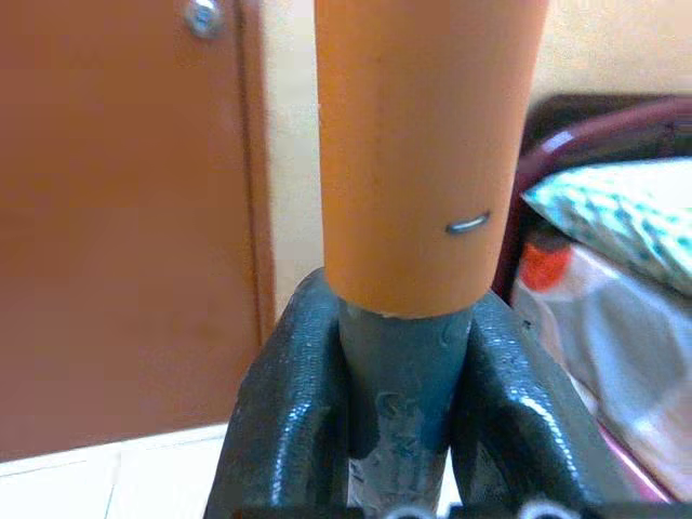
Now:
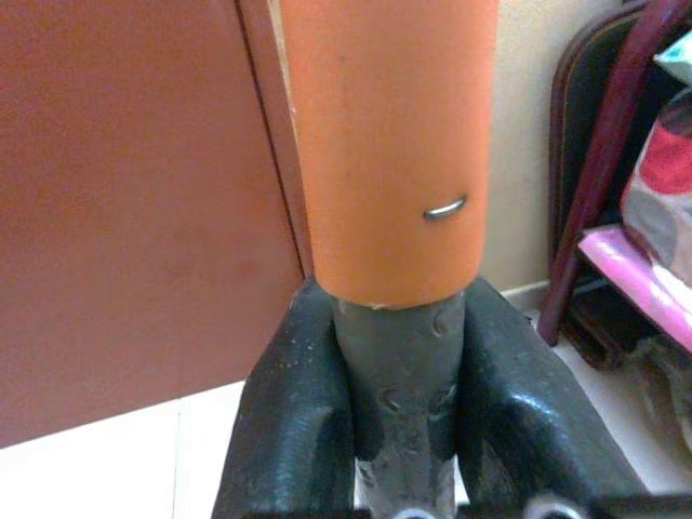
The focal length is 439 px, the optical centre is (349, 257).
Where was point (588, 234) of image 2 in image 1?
hidden
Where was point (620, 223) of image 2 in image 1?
hidden
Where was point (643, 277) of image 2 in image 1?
hidden
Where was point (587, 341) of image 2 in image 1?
hidden
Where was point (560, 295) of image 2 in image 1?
hidden
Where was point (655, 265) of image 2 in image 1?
hidden
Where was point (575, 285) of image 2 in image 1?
hidden
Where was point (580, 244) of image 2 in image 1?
hidden
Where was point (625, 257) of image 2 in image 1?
hidden
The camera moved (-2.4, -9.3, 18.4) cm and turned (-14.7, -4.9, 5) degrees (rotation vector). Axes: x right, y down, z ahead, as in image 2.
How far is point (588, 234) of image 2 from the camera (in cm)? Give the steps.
Same point in image 1: hidden, so can't triangulate
Estimated depth ≈ 76.3 cm
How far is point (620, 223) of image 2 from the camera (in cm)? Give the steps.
Same point in image 1: hidden, so can't triangulate
Estimated depth ≈ 74.8 cm
